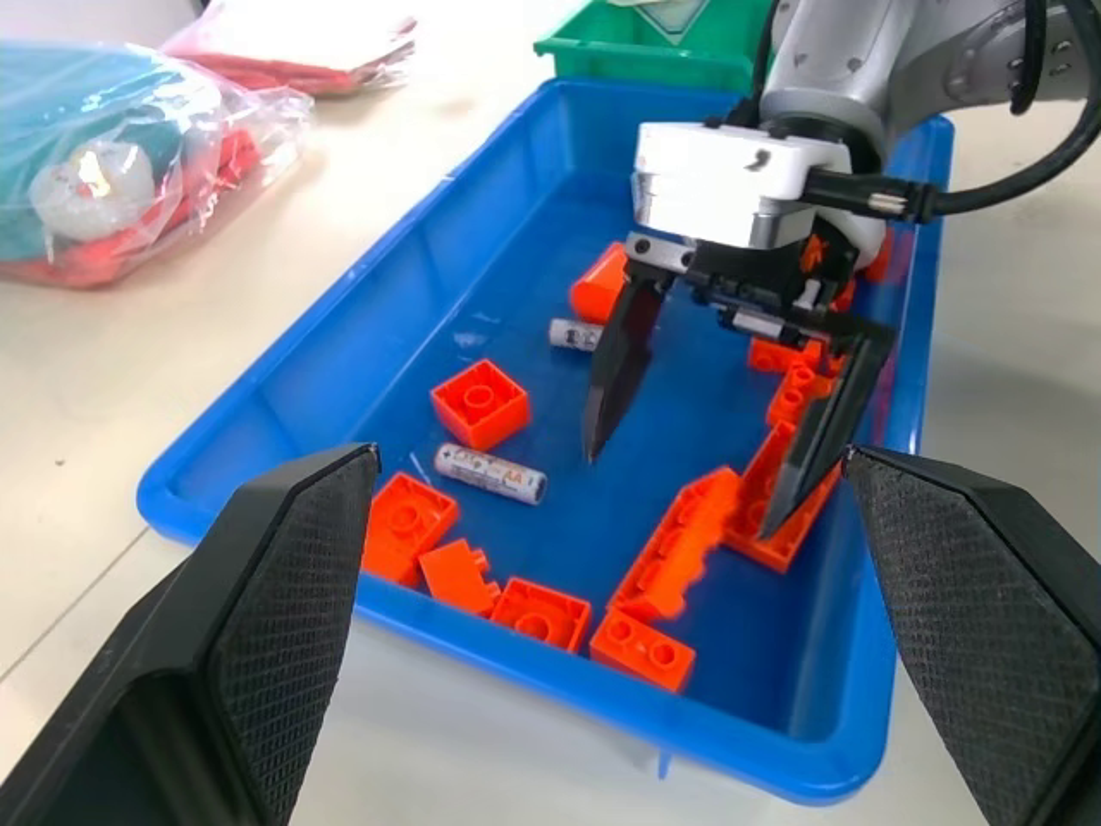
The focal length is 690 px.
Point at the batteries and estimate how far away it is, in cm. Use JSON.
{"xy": [491, 474], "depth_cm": 26.4}
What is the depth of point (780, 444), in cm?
26.3
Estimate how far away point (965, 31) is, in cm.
22.0
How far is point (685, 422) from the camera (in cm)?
28.6
